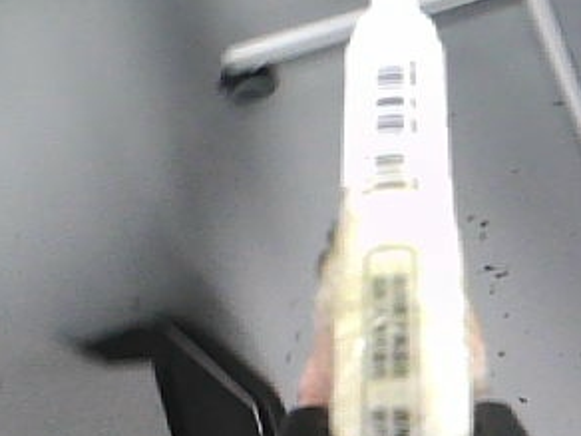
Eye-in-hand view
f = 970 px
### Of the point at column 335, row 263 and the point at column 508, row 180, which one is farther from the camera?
The point at column 508, row 180.

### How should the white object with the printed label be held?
Grip it gently by its sides.

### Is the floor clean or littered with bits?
The floor is littered with small dark specks.

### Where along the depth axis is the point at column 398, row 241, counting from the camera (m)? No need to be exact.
About 0.12 m.

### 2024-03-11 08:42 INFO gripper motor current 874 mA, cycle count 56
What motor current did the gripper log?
The gripper logged a motor current of 874 mA.

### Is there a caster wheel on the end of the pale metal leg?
Yes, a dark one.

